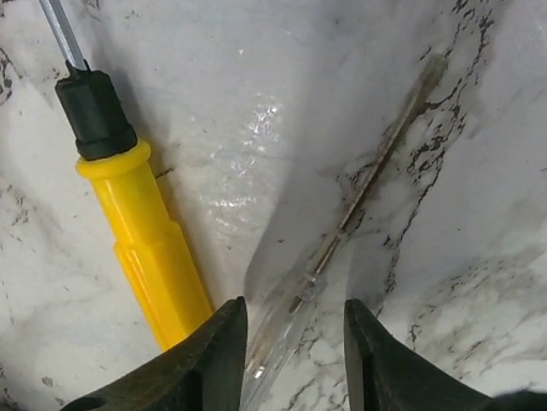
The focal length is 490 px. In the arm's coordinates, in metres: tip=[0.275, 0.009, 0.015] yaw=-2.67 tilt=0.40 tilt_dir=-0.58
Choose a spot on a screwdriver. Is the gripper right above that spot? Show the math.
Screwdriver: pixel (154, 254)
Going straight down, the gripper lands at: (297, 302)
Error right in the picture: about -0.036 m
Error up in the picture: about 0.024 m
Picture right, in the arm's axes = (cos(yaw), sin(yaw)) = (cos(-2.67), sin(-2.67)) = (-0.891, -0.454)
Picture up, in the arm's axes = (-sin(yaw), cos(yaw)) = (0.454, -0.891)
Move = error right * picture right + error up * picture up = -0.036 * (-0.891, -0.454) + 0.024 * (0.454, -0.891) = (0.043, -0.005) m
Goal = tip + move = (0.275, 0.009) + (0.043, -0.005) = (0.318, 0.004) m
Distance to move = sqrt(0.043^2 + (-0.005)^2) = 0.043 m
Lined up (within 0.02 m)? 0.043 >= 0.02, so no
